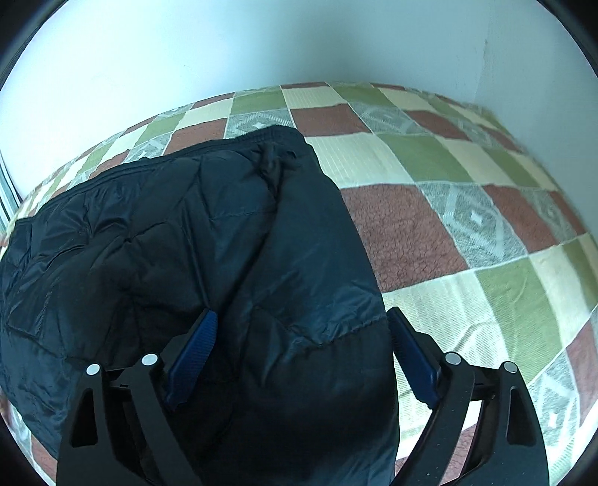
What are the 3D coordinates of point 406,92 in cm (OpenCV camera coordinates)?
(23.3, -35.7, 39.2)

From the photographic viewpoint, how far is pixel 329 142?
0.830 ft

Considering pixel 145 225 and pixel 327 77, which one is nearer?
pixel 145 225

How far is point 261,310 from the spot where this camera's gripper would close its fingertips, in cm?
3.1

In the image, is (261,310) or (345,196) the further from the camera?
(345,196)

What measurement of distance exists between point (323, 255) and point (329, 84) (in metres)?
0.455

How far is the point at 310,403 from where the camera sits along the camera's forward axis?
8.4 cm

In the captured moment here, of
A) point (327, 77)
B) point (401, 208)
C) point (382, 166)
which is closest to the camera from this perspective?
point (401, 208)

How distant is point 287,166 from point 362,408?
0.521 feet

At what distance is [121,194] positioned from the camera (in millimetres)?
157

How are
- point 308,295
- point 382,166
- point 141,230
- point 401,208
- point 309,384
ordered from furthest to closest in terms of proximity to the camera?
point 382,166 → point 401,208 → point 141,230 → point 308,295 → point 309,384

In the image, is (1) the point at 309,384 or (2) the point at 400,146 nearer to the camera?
(1) the point at 309,384

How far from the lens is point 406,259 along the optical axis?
0.513 feet

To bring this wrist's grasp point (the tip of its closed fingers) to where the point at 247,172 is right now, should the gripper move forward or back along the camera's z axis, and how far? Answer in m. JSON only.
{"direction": "forward", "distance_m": 0.030}

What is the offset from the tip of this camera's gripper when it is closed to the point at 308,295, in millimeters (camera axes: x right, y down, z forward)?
(2, -14, -19)

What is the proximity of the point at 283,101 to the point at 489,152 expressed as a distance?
366 millimetres

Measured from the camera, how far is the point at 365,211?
18.5 cm

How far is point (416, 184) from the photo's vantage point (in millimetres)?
205

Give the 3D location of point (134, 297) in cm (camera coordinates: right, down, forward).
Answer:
(-10.6, 3.0, 11.3)

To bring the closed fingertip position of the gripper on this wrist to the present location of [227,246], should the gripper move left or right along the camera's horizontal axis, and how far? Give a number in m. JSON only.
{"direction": "left", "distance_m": 0.046}

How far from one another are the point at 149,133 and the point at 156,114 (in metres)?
0.160

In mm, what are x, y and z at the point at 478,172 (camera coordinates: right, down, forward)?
(230, -101, 222)

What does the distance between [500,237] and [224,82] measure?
23.04 inches

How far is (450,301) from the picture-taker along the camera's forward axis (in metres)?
0.134

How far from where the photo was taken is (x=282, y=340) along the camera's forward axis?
0.101 meters

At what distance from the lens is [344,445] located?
0.072 metres

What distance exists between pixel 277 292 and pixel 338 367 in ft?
0.154
